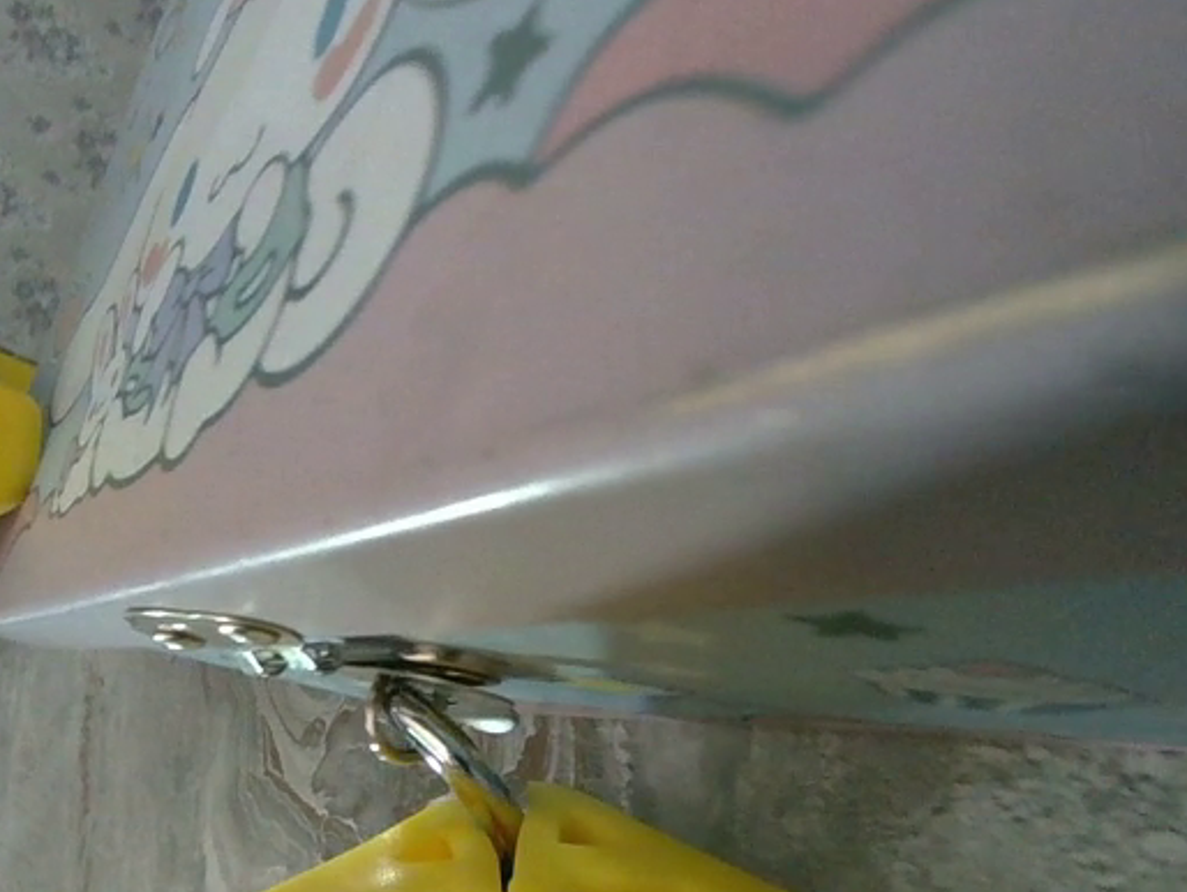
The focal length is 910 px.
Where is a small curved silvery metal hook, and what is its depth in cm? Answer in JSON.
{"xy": [407, 722], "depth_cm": 8.3}
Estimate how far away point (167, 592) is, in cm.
6.2
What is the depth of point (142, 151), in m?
0.131
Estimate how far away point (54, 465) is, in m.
0.107
